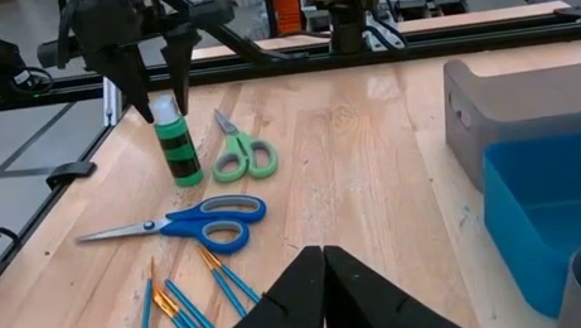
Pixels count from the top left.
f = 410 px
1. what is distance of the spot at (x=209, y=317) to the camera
30.7 centimeters from the camera.
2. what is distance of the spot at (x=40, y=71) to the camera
75.1 centimeters from the camera.
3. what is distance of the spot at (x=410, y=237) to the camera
34.6 centimeters from the camera.
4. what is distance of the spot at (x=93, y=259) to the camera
37.9 centimeters from the camera.
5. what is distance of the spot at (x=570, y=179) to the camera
33.9 centimeters from the camera.
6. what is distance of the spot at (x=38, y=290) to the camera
35.5 centimeters from the camera.
